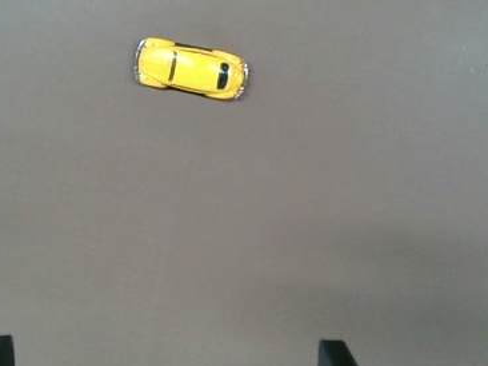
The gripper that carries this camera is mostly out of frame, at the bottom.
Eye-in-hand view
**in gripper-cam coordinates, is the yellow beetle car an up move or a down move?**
Up from the camera's view.

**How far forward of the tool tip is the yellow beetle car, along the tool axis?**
That'd be 349 millimetres.

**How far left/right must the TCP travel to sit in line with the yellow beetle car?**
Roughly 18 millimetres right for the yellow beetle car.

